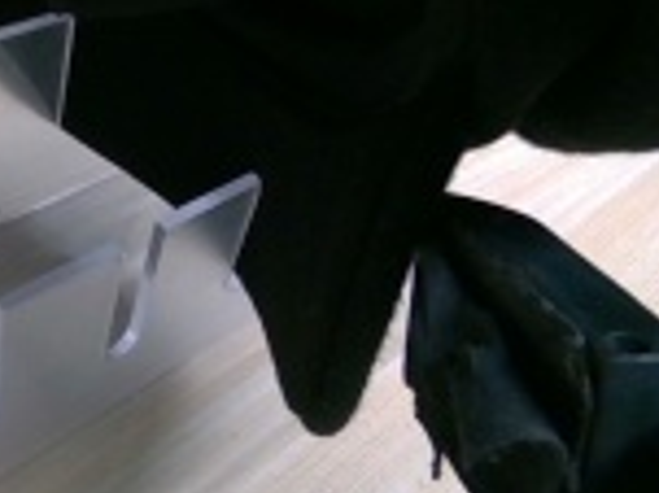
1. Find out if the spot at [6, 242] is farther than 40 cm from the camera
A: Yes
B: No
B
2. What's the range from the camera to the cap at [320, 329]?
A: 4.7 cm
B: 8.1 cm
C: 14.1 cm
C
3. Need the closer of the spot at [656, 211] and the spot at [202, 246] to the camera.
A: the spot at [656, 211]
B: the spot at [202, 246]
B
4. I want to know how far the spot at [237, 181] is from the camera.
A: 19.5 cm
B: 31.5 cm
A
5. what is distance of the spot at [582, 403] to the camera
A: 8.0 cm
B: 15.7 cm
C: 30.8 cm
A
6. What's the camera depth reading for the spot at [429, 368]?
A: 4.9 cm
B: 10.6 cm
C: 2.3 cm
B
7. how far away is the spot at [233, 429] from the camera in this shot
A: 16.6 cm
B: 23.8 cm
B
